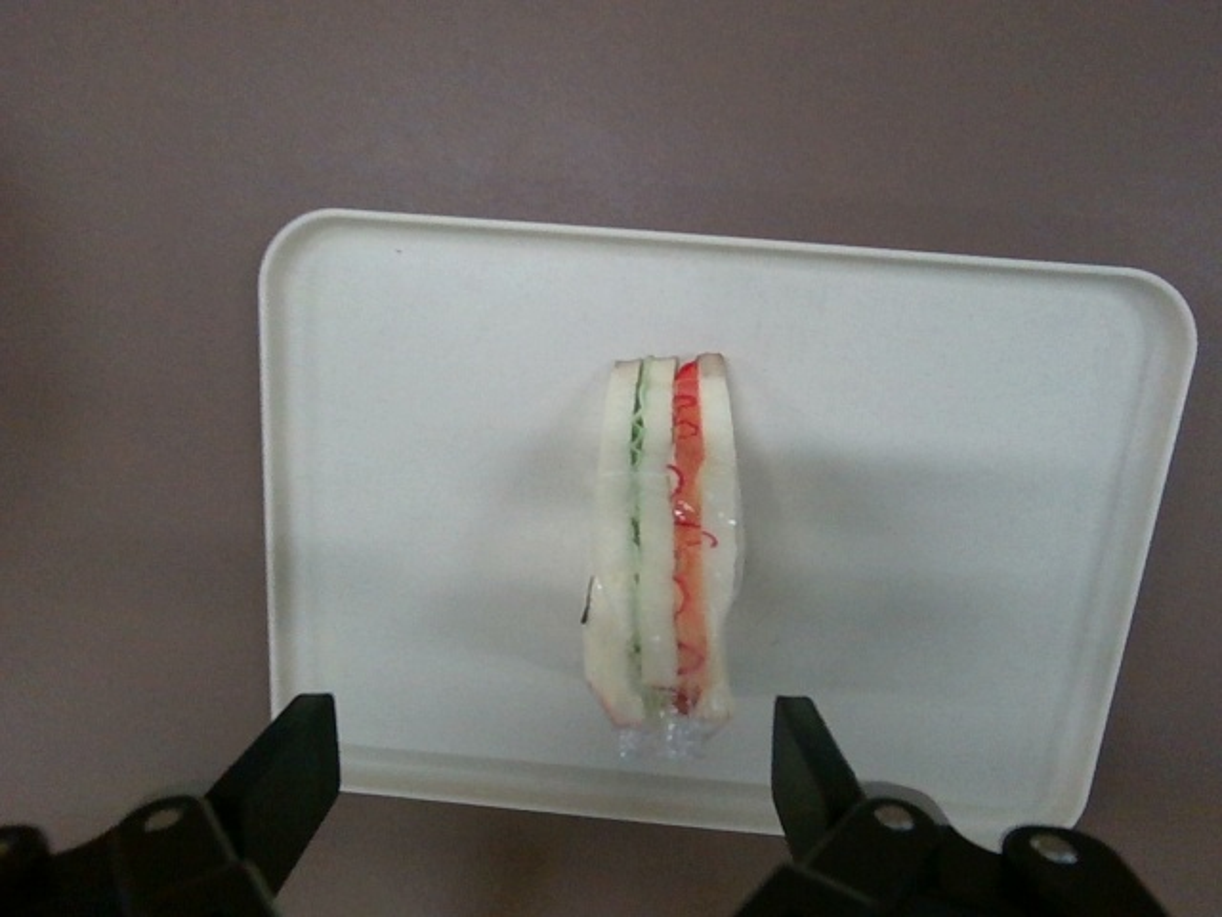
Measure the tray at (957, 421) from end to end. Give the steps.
Real span ≈ 38.5 cm
Edges: (266, 498), (1142, 565)
Span in the image = √((1142 − 266)² + (565 − 498)²) = 879 px
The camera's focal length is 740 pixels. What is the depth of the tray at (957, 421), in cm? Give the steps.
Depth = focal length × real span ÷ span in the image = 740 × 38.5 ÷ 879 = 32.4 cm
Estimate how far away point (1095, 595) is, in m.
0.323
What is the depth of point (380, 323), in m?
0.315
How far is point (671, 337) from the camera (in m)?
0.310
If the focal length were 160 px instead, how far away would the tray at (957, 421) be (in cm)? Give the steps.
Depth = focal length × real span ÷ span in the image = 160 × 38.5 ÷ 879 = 7.0 cm
